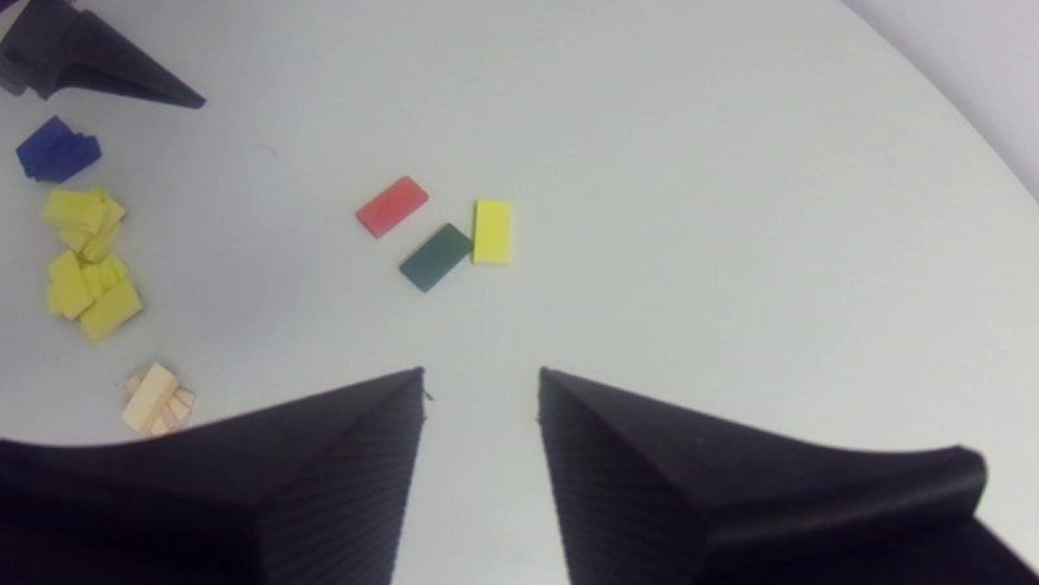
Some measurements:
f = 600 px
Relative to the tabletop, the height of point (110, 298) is 18 mm.
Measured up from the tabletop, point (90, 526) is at 264 mm.
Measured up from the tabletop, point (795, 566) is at 266 mm.
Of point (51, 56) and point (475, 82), point (51, 56) is higher.
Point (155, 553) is 263 mm above the tabletop.
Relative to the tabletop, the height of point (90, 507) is 265 mm.
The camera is 322 mm above the tabletop.
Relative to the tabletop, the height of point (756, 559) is 266 mm.
